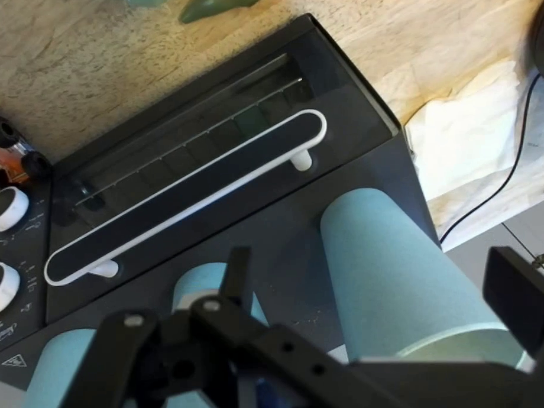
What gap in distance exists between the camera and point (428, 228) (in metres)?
0.348

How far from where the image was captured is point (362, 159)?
11.04 inches

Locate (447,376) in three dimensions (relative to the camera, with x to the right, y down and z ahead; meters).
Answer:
(0.037, 0.036, 0.089)

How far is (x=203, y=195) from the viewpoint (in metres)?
0.268

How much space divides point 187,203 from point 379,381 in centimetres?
20.1

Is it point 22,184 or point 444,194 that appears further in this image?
point 444,194

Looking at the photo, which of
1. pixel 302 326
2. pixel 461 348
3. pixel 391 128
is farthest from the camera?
pixel 302 326

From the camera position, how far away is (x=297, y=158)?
28.2 cm

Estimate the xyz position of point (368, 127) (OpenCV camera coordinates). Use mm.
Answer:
(64, -51, 287)

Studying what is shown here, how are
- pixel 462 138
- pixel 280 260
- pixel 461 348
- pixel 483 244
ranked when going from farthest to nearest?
pixel 483 244 → pixel 462 138 → pixel 280 260 → pixel 461 348

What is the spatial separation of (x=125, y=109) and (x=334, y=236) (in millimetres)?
272

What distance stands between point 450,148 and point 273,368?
20.92 inches

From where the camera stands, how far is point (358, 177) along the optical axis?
29.1 centimetres

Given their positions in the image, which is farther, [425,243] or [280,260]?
[280,260]

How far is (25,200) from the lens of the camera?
15.79 inches

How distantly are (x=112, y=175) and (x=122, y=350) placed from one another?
312 mm

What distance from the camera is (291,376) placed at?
8.2 centimetres

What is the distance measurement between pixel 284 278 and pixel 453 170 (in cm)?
35.2

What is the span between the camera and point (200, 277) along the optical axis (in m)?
0.300

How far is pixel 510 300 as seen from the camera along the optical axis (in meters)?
0.139

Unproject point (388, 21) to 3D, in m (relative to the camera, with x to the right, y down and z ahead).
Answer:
(0.118, -0.185, 0.437)

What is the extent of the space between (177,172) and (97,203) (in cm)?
7.8

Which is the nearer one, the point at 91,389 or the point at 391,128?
the point at 91,389
